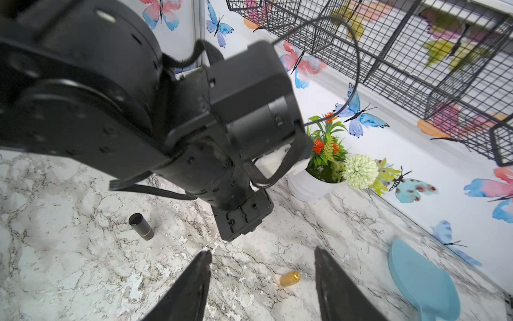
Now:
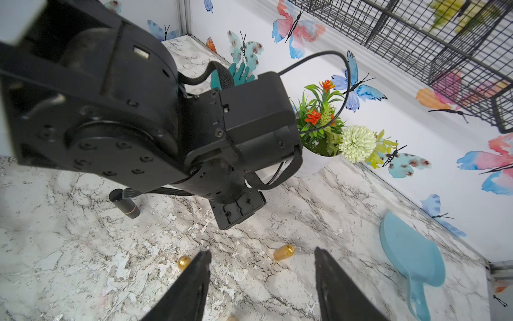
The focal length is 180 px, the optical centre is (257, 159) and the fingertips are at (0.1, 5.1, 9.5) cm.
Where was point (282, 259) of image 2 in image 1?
[288, 286]
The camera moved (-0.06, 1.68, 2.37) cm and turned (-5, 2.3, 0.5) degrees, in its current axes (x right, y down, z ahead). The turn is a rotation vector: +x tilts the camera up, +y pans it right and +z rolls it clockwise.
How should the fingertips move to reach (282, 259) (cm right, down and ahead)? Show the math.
Same point in image 1: (288, 286)
Lens distortion: small
With the camera's turn undone = (288, 286) rotated by (5, -2.3, -0.5) degrees = (280, 263)
Disparity in y = 263 - 259 = 4 px, too small to triangulate
Depth by eye ~ 31.8 cm
Right of the camera ~ 4.4 cm
Down from the camera ~ 16.5 cm
From the fingertips = (right, down, depth) - fingertips = (4.4, 16.5, 31.8) - (0.1, 5.1, 9.5) = (4.3, 11.4, 22.3) cm
If I closed now, would that point be between the fingertips? no
